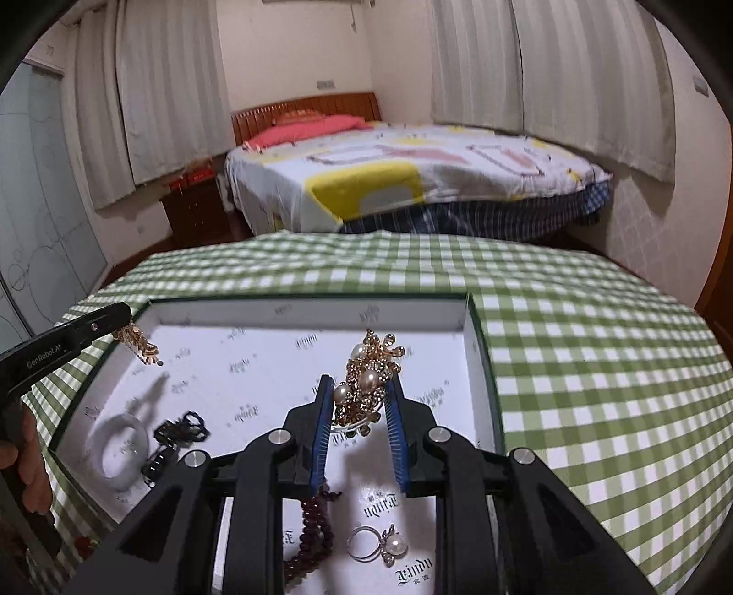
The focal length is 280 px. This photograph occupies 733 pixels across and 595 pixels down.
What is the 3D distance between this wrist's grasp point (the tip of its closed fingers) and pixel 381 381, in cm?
1.6

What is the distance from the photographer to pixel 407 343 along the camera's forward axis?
0.212 metres

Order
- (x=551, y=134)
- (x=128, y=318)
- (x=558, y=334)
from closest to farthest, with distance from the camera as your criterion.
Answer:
1. (x=128, y=318)
2. (x=558, y=334)
3. (x=551, y=134)

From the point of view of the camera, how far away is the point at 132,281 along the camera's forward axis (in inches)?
15.18

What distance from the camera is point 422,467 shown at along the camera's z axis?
0.066 m

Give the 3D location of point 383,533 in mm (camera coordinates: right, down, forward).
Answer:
(12, 102, 101)

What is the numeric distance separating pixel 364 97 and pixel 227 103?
1305mm

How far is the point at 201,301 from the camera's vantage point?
24.4 centimetres

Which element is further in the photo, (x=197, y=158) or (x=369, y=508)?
(x=197, y=158)

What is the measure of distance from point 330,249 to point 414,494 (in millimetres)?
357

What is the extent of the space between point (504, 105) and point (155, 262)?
174.8 cm

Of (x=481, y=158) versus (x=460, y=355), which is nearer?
(x=460, y=355)

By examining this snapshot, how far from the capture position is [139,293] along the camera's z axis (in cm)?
34.8

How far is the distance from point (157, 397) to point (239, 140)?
2.382m

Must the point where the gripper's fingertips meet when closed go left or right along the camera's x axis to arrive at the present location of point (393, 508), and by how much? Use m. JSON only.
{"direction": "right", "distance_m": 0.018}

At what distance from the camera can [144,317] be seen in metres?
0.251

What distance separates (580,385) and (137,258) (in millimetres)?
2794

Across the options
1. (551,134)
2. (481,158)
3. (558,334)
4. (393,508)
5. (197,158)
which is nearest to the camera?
(393,508)

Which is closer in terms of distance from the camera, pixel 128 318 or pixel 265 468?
pixel 265 468

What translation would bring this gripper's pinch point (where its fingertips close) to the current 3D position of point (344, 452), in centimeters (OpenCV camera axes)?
(-0.9, 4.4, 2.1)

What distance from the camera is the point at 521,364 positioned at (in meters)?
0.183

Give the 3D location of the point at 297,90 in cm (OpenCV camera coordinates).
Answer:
(-53.5, -199.7, 187.9)

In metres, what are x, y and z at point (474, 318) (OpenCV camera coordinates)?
(0.080, 0.003, 0.181)

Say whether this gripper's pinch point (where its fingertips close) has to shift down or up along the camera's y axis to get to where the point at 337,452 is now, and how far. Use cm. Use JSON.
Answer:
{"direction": "down", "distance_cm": 4.5}

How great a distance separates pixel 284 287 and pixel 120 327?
171 millimetres

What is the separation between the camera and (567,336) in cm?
19.4

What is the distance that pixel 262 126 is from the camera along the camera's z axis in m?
1.879
